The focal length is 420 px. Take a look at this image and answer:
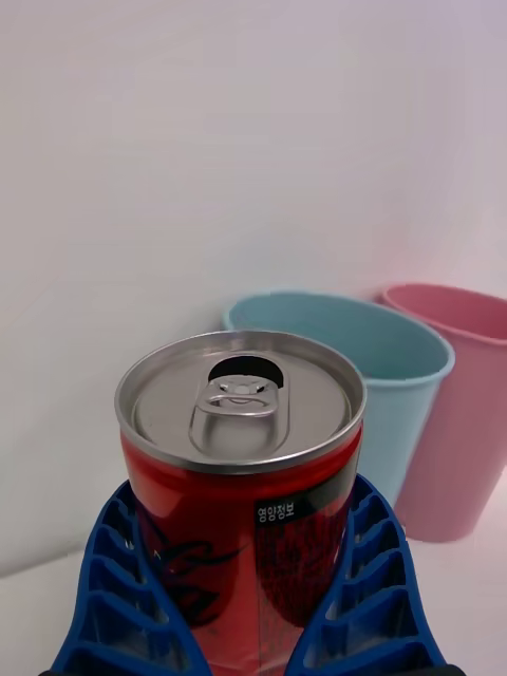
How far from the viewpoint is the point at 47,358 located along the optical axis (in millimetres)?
291

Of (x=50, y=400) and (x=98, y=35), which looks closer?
(x=98, y=35)

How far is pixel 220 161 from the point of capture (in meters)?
0.298

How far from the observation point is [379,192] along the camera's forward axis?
384mm

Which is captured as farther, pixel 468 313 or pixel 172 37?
pixel 468 313

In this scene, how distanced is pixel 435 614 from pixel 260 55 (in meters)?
0.454

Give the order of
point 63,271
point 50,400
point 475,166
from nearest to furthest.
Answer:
1. point 63,271
2. point 50,400
3. point 475,166

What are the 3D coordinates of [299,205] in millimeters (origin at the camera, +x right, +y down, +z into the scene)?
(40, -112, 345)

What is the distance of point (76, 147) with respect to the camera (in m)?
0.250

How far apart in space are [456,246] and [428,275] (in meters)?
0.049

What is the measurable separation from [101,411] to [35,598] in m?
0.151

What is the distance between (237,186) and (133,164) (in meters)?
0.078

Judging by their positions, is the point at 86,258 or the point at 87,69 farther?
the point at 86,258

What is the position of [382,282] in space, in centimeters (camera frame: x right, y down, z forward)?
(13.7, -6.0, 43.3)

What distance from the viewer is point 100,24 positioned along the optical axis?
0.233 metres

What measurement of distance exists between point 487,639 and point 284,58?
1.536 feet

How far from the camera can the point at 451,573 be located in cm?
38.1

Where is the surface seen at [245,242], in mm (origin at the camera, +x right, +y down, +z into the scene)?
(-5, -79, 334)

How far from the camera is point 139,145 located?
26.8cm

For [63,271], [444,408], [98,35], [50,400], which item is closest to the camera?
[98,35]

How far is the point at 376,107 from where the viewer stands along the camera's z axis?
0.347m

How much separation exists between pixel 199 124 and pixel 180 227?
2.77 inches

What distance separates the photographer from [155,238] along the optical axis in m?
0.296
